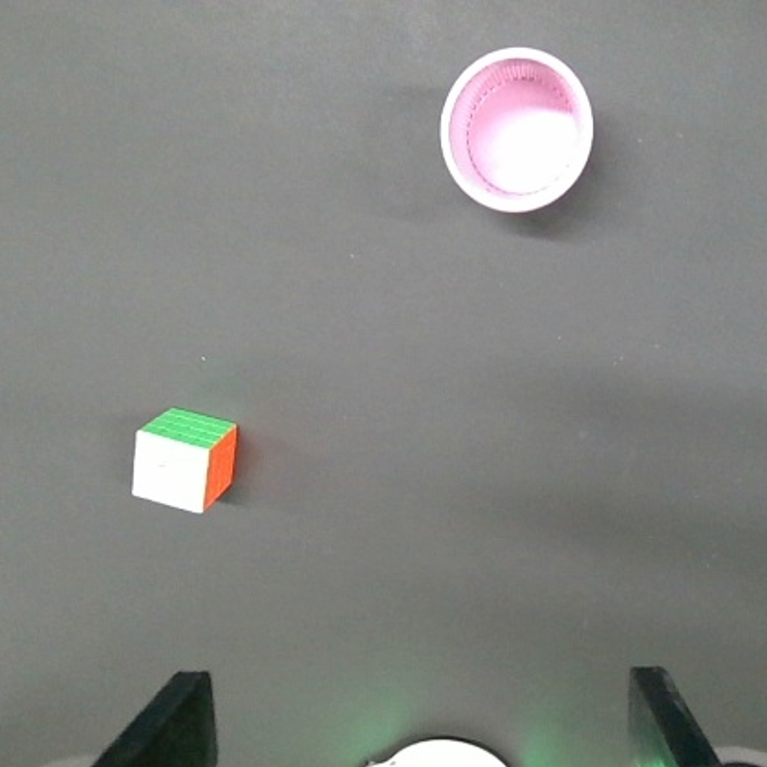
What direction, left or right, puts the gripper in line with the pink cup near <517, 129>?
Right
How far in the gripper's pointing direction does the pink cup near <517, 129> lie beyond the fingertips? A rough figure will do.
36 cm
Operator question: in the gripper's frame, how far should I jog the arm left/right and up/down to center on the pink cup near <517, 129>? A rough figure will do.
Right 4 cm, up 26 cm
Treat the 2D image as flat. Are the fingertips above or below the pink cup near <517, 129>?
Below
